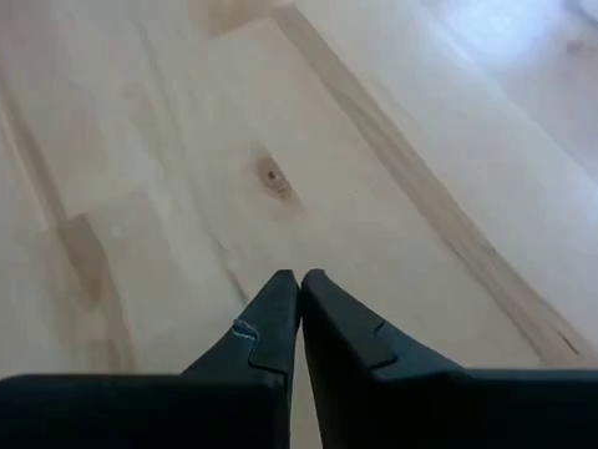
1. So how far away from us is the surface at (187, 255) in this picture in centimetres? Answer in JSON.
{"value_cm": 12.7}
2. Does the gap between the lens and the surface at (292, 70) exceed 30 centimeters? Answer in JSON.
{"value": false}
3. Give me the range from the camera to the surface at (462, 317). Answer in centimetres. Answer in JSON.
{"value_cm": 12.3}
